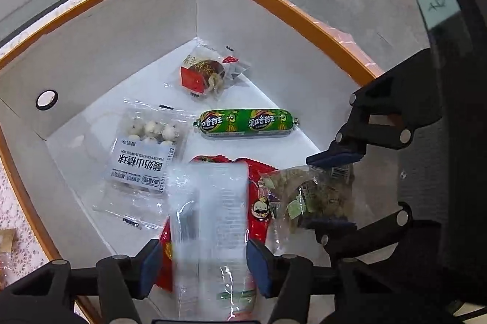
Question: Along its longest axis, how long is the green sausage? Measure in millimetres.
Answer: 91 millimetres

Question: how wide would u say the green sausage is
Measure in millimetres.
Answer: 24 millimetres

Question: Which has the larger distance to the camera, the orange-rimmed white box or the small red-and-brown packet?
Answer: the small red-and-brown packet

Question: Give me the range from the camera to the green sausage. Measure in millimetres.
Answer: 238 millimetres

